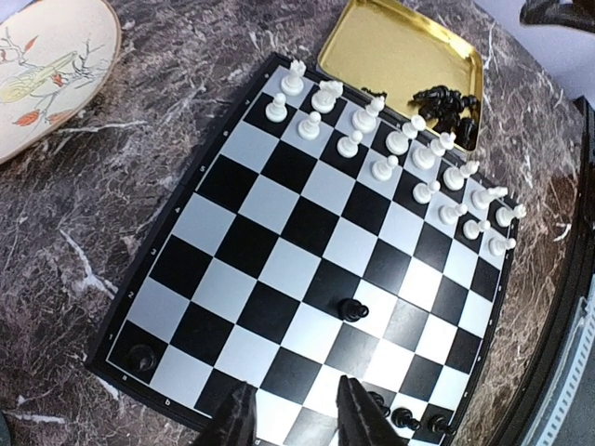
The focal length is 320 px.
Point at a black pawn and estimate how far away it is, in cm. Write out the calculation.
Location: (351, 310)
Opposite edges: (338, 310), (368, 310)
Apparent size = 368 - 338 = 30 px
True size ≈ 2.0 cm
Distance from the camera = focal length * true size / apparent size = 320 * 2.0 / 30 = 21.3 cm
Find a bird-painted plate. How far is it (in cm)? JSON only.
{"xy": [59, 44], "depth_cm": 21.7}
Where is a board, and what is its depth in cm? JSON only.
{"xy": [277, 228], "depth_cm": 21.1}
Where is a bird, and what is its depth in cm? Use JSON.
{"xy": [35, 79], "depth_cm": 20.6}
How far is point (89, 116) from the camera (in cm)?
21.9
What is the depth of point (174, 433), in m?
0.180
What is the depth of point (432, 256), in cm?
22.8
